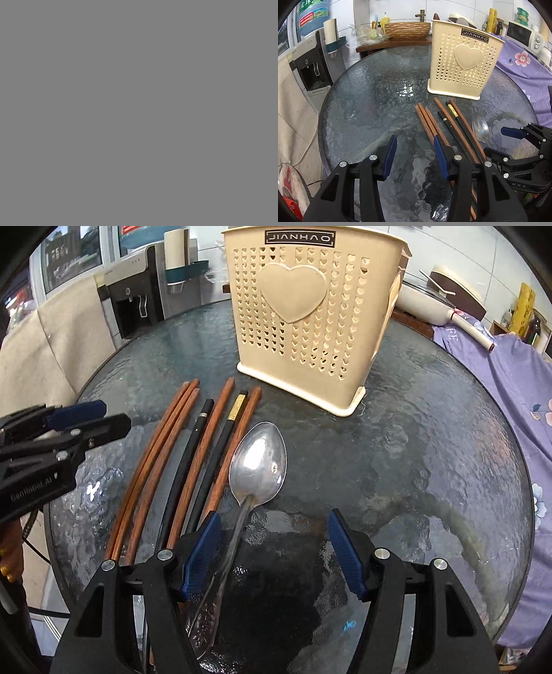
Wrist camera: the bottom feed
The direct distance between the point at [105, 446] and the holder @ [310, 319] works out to twenty-one centimetres.
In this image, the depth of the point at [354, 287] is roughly nine centimetres.
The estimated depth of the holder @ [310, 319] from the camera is thirteen centimetres.
